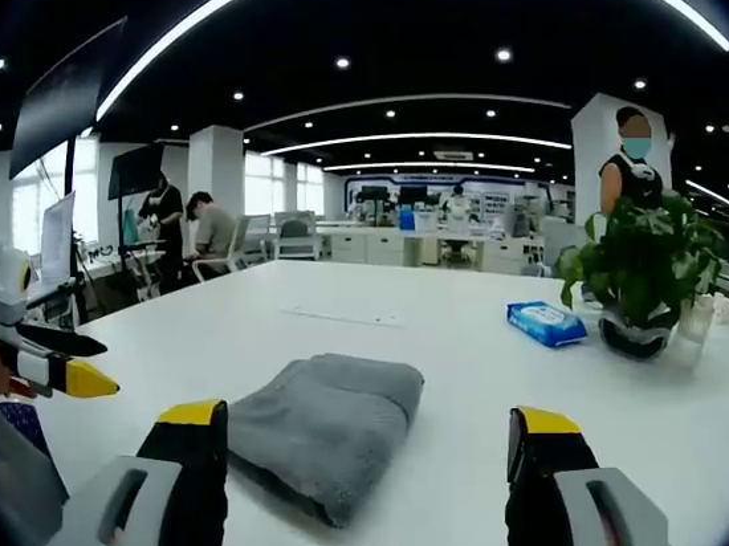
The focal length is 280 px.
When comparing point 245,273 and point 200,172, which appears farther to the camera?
point 200,172

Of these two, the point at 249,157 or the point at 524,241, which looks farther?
the point at 249,157

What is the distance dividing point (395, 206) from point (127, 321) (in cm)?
533.7

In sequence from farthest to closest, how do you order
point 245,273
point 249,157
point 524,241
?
point 249,157 > point 524,241 > point 245,273

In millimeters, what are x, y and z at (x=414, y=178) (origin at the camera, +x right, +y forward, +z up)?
(1059, 5676, 2022)

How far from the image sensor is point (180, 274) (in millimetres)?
1881

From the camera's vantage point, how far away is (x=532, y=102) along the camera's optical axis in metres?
2.958

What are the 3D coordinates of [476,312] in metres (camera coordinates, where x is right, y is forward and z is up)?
(0.266, 0.624, -0.092)

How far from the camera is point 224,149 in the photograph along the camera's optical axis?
11.673 ft

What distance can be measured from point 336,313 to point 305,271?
49.5cm

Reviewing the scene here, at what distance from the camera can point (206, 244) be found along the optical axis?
186.1 centimetres

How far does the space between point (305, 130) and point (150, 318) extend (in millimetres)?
5081

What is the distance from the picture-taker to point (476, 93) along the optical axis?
120.71 inches

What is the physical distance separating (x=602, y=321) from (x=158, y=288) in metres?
2.624

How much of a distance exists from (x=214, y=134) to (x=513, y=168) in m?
5.648

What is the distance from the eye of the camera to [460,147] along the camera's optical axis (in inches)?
203.60

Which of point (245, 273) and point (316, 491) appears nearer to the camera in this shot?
point (316, 491)

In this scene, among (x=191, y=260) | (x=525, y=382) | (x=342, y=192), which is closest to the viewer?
(x=525, y=382)

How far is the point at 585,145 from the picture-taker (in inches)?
102.29

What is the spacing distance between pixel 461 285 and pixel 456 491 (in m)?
0.748

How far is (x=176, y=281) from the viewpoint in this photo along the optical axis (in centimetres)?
189.8

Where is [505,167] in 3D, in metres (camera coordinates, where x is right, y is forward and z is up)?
(2.989, 5.111, 2.243)

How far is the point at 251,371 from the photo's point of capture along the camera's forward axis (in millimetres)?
370
